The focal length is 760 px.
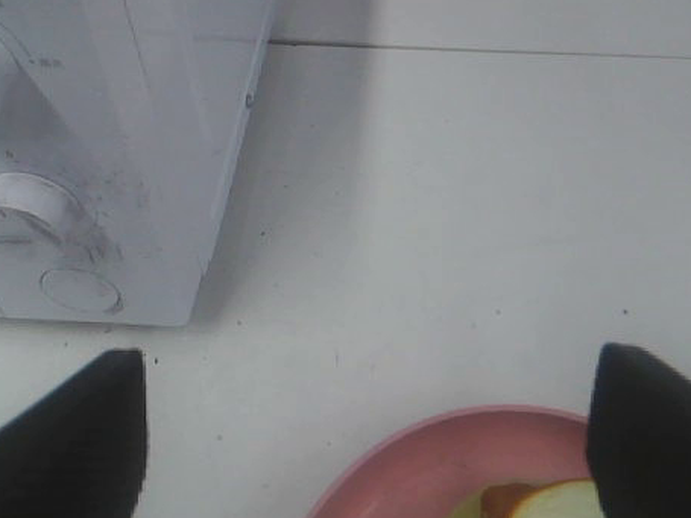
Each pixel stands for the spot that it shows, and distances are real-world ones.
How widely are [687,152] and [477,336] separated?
204mm

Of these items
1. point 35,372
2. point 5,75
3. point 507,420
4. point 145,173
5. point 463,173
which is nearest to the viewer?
point 5,75

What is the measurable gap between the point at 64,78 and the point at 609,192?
0.33m

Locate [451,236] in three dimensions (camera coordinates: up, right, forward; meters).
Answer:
(0.013, 0.062, 0.442)

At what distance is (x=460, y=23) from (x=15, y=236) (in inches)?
14.92

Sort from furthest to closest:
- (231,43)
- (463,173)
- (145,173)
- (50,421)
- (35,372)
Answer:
(463,173)
(231,43)
(35,372)
(145,173)
(50,421)

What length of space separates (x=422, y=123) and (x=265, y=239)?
0.456 feet

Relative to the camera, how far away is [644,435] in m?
0.10

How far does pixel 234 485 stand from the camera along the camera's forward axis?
356 mm

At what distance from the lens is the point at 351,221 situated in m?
0.45

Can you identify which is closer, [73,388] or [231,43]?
[73,388]

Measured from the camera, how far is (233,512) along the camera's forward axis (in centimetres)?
34.8

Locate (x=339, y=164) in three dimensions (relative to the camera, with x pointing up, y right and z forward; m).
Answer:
(0.060, -0.004, 0.479)

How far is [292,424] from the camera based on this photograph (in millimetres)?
373

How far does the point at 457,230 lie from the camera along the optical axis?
0.45 m

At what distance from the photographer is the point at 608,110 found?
0.51 metres

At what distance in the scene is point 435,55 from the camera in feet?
1.79

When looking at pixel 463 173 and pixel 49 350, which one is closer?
pixel 49 350

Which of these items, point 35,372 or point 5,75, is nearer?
point 5,75

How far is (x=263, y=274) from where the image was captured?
0.43 metres

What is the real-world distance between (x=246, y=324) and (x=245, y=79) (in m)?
0.16

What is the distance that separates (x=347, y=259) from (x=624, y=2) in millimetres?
328

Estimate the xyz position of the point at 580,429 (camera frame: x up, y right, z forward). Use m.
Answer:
(-0.075, 0.104, 0.341)
